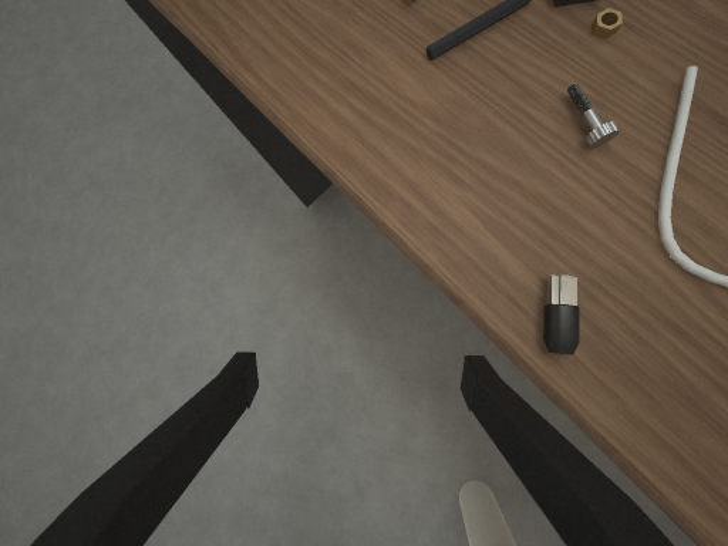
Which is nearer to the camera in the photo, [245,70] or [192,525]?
[245,70]

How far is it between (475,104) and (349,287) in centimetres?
87.3

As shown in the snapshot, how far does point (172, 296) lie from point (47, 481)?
0.711 metres

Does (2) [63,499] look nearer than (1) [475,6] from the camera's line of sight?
No

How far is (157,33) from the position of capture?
492 millimetres

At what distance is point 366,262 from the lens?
3.498 feet

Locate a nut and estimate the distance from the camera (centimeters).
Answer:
(609,19), 20.0 centimeters

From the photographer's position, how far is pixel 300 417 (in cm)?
100.9

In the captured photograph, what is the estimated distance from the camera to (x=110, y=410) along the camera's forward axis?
1.118 m

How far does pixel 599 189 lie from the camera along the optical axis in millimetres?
185

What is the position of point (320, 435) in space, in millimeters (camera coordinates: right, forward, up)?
(-126, 989, -475)

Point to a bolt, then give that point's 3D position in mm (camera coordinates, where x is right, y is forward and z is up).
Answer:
[592,120], at (124, 184, 83)

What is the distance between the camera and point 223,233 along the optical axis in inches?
46.14

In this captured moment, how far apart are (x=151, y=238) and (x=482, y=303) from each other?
1333 millimetres

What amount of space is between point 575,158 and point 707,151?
64 millimetres

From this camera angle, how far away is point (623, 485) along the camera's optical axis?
0.844 m

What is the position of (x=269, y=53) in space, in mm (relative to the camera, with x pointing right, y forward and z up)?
(-67, 241, 156)

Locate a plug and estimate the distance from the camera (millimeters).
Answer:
(562, 314), 164 millimeters

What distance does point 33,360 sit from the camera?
3.952ft

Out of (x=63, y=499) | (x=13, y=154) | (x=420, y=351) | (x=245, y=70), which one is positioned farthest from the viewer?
(x=13, y=154)
